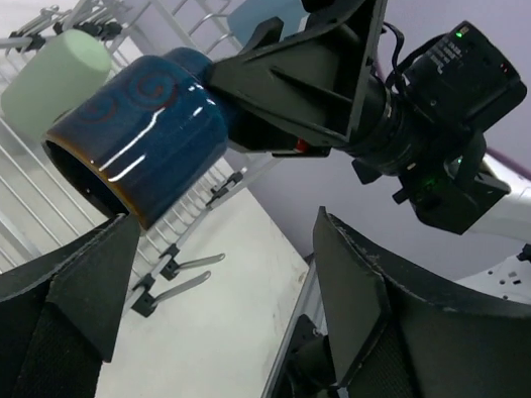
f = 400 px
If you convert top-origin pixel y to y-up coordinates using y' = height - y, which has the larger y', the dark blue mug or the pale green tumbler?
The pale green tumbler.
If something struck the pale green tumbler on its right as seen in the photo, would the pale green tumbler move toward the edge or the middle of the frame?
The edge.
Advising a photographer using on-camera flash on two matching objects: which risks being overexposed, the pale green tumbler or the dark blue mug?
The dark blue mug.
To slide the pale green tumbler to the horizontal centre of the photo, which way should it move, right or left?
Right.
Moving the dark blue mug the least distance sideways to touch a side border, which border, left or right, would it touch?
Left.
